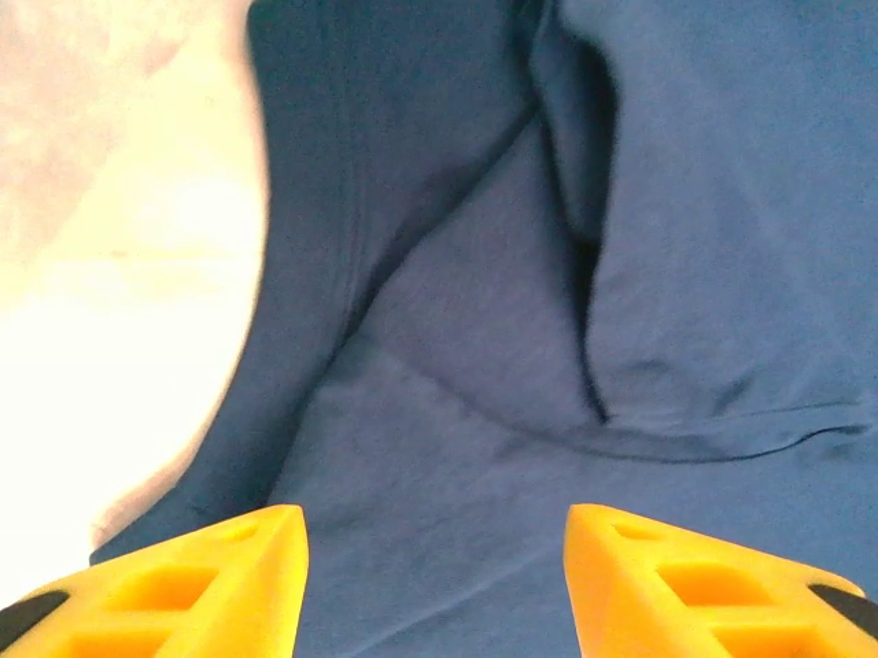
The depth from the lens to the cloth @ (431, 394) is 161 mm.
